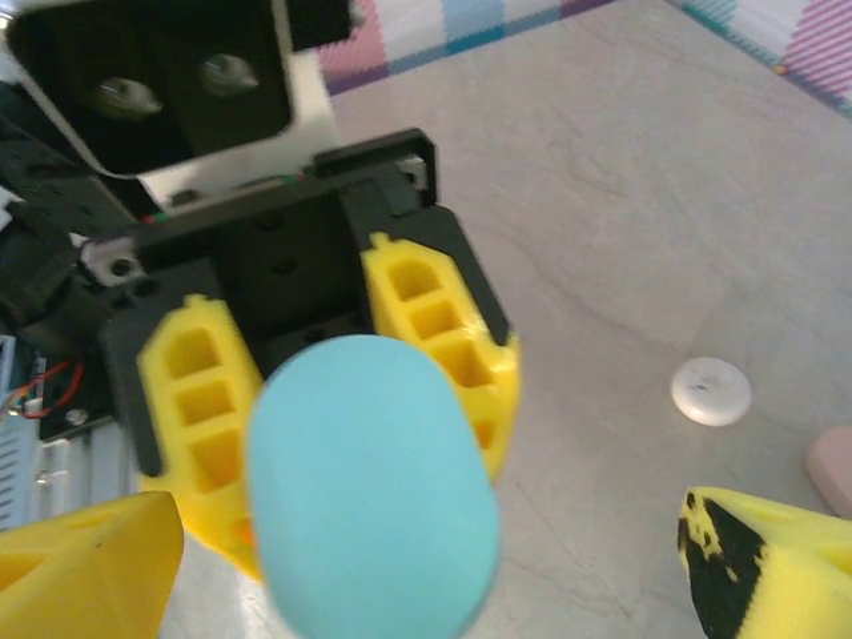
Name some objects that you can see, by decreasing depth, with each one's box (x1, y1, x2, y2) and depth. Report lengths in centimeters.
1. white round cap: [671, 358, 752, 427]; 35.1 cm
2. pink object: [807, 427, 852, 519]; 31.3 cm

